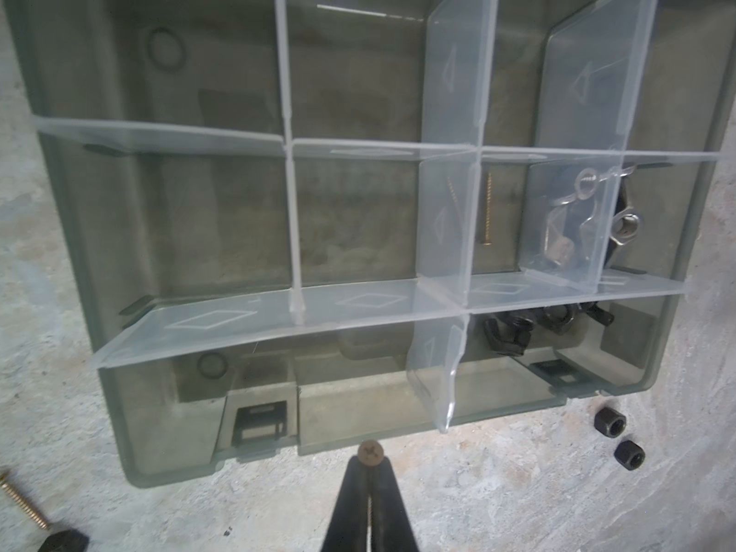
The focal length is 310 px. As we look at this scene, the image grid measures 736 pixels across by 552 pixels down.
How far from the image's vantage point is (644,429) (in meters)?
0.288

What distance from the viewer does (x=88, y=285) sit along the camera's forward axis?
109 mm

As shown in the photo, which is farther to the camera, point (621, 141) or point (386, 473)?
point (621, 141)

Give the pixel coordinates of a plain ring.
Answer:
(167, 49)

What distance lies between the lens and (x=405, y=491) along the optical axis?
9.04 inches

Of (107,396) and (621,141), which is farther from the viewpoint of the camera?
(621,141)

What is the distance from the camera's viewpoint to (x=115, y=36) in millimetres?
132

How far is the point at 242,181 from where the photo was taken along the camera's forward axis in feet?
0.508

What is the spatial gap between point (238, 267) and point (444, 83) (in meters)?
0.130

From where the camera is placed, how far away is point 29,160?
13.4 cm

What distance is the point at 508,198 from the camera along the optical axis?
19.4cm

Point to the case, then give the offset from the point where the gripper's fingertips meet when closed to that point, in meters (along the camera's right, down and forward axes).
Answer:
(91, 240), offset (-0.100, -0.068, 0.022)

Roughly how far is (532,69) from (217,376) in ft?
0.790

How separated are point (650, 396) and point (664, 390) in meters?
0.018

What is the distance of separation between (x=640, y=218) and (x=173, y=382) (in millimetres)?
288

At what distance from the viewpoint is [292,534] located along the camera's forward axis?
211 mm

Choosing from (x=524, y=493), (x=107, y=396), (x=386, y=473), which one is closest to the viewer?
(x=386, y=473)

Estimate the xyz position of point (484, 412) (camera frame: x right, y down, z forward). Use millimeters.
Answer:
(63, 70, 166)

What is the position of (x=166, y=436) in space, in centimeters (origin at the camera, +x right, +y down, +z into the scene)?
(-9.9, 7.3, 14.6)
